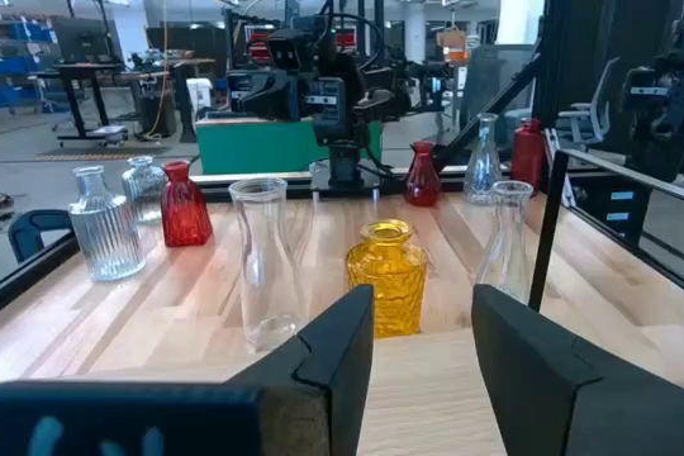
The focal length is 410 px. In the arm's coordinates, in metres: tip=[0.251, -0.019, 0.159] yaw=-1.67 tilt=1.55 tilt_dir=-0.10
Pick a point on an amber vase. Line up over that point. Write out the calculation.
Amber vase: pixel (386, 261)
Spot straight below the gripper: below the picture
Offset right in the picture ≈ -0.017 m
Offset up in the picture ≈ 0.217 m
Picture right, in the arm's axes = (cos(yaw), sin(yaw)) = (cos(-1.67), sin(-1.67)) = (-0.099, -0.995)
Picture up, in the arm's axes = (-sin(yaw), cos(yaw)) = (0.995, -0.099)
Move = offset right * picture right + offset up * picture up = -0.017 * (-0.099, -0.995) + 0.217 * (0.995, -0.099) = (0.218, -0.005) m
Target = tip + move = (0.251, -0.019) + (0.218, -0.005) = (0.469, -0.024) m
Distance to move = sqrt(0.218^2 + (-0.005)^2) = 0.218 m
Lined up before moving (within 0.02 m)? 0.218 >= 0.02, so no
